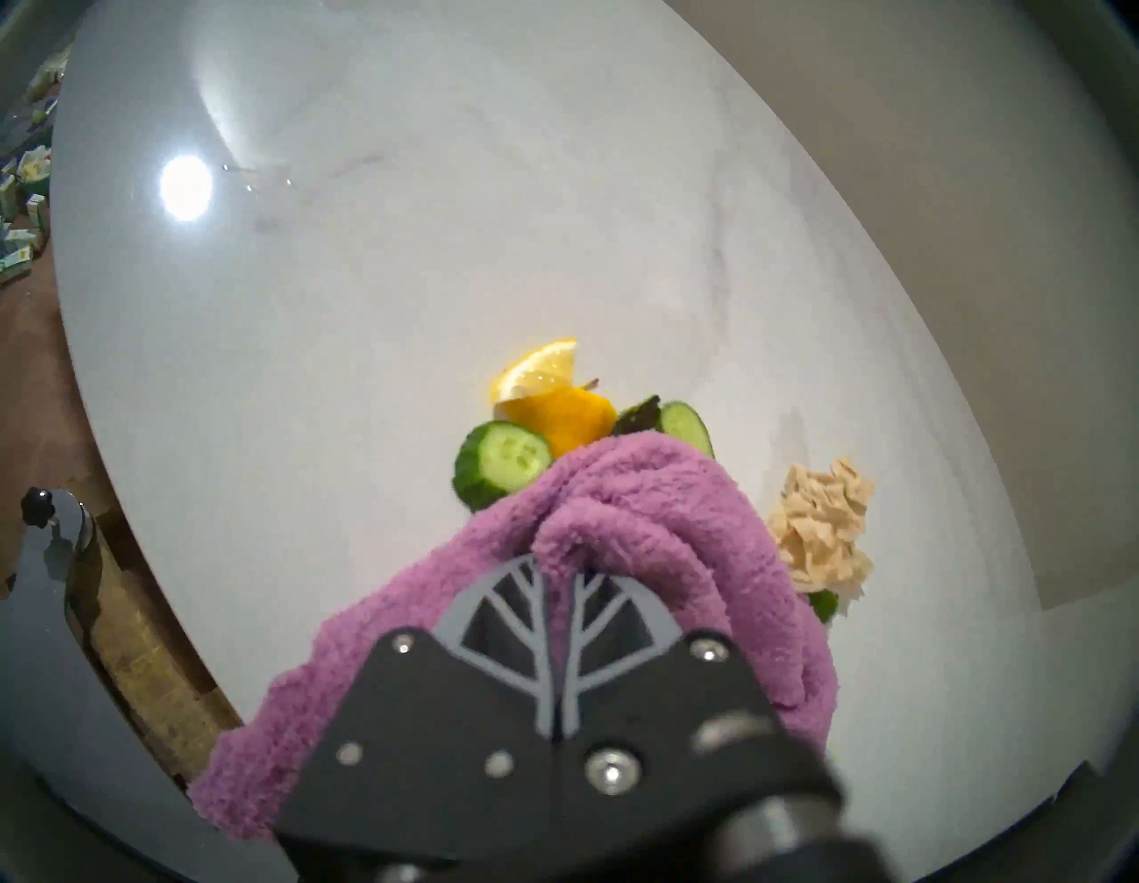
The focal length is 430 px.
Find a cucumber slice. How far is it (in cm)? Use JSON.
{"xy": [500, 458], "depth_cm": 11.4}
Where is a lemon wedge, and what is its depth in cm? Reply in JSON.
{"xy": [543, 369], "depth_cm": 12.2}
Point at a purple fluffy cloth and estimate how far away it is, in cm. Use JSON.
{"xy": [642, 507], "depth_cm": 10.4}
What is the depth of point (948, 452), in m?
0.40
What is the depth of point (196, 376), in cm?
8.9
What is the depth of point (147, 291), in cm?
8.8
